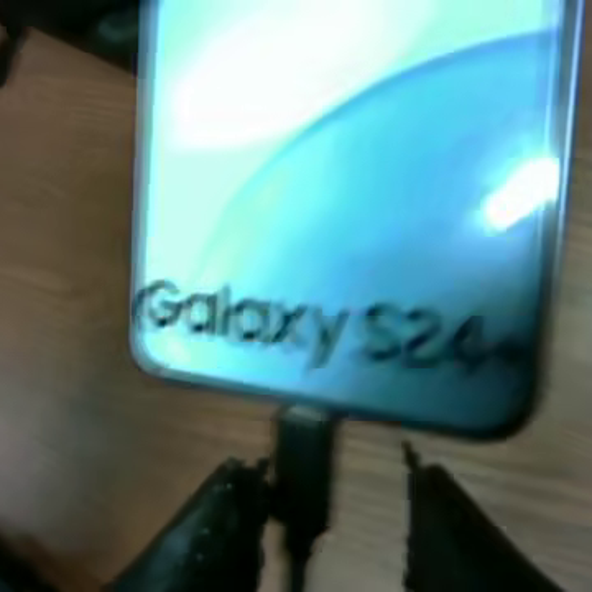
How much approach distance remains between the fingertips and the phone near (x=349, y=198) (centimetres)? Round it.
approximately 1 centimetre

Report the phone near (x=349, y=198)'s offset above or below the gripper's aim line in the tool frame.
up 50 mm

